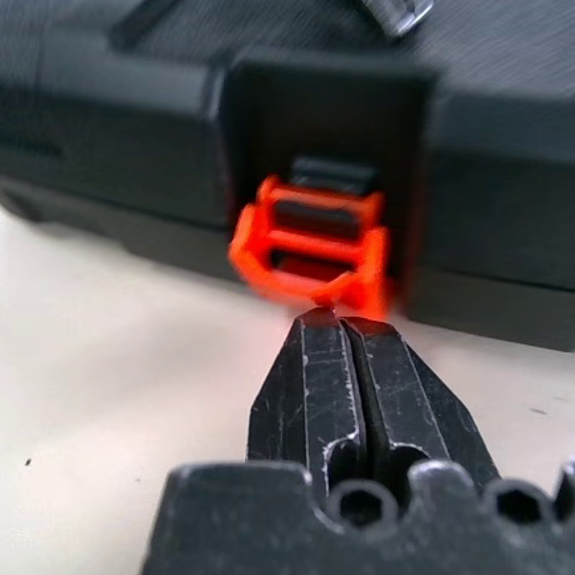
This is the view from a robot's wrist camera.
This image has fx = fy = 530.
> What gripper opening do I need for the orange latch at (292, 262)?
Around 0.030 meters.
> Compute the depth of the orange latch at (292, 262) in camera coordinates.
Around 0.109 meters.
